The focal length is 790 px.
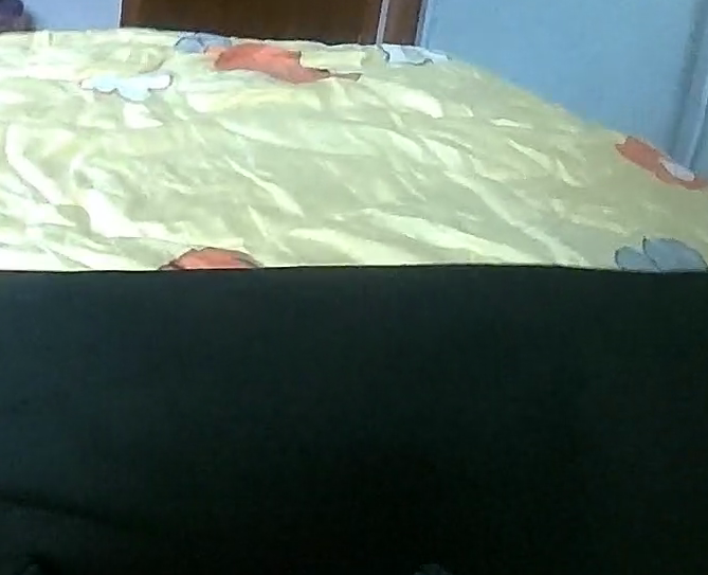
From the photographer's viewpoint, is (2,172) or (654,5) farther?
(654,5)

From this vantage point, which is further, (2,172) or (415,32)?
(415,32)

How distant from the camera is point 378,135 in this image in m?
0.467

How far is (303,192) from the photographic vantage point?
1.233 ft

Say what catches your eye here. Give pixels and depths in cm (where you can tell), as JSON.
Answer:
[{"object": "black pants", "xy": [142, 411]}, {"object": "yellow flowered cover", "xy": [198, 157], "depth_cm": 39.6}]

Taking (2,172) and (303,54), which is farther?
(303,54)

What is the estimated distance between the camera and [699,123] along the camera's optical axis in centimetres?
91.7

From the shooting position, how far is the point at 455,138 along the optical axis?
493 millimetres

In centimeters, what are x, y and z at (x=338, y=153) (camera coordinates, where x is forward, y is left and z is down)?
(44.0, 0.8, -7.6)

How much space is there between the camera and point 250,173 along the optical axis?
389 mm

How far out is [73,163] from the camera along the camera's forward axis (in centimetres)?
36.4

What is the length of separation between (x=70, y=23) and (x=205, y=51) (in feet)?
6.073

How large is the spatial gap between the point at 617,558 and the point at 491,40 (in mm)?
1278

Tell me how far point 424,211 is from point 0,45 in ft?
1.341

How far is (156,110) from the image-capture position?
0.456 meters

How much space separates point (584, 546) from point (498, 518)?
2.1cm

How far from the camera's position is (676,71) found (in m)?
0.944

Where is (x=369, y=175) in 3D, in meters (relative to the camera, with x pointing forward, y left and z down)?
(0.416, -0.009, -0.060)
